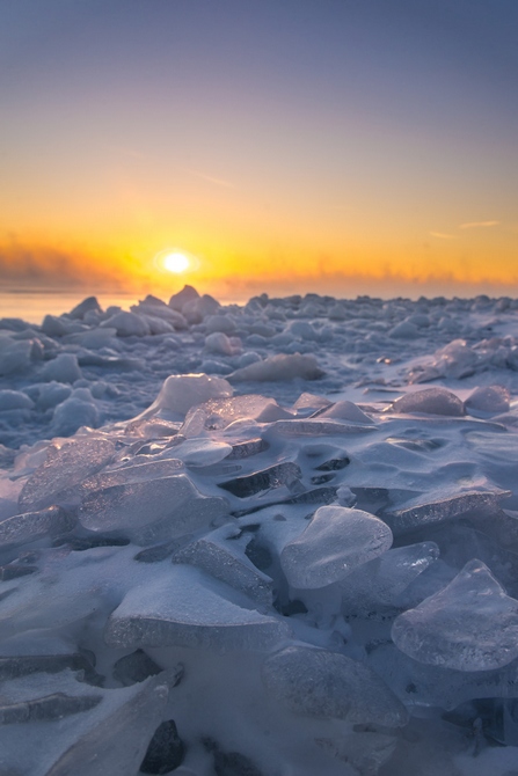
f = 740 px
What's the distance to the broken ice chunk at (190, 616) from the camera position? About 1.28 m
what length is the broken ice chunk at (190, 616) About 0.30 m
